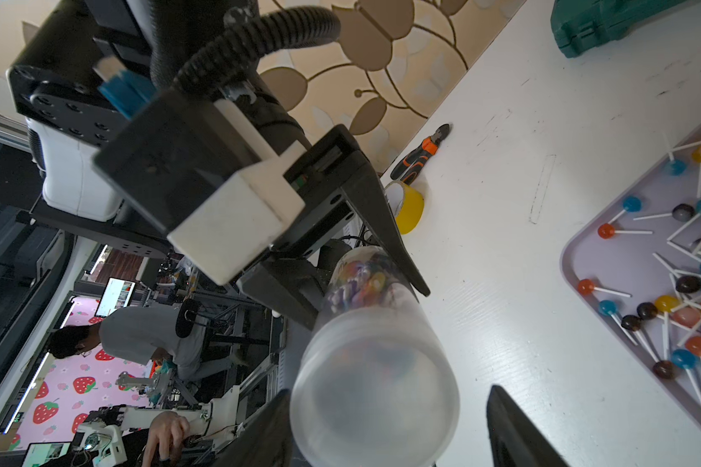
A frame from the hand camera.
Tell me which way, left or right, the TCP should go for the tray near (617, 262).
right
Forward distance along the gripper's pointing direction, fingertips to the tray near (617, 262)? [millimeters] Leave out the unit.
179
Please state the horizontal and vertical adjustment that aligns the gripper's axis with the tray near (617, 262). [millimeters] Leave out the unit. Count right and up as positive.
(227, -49)
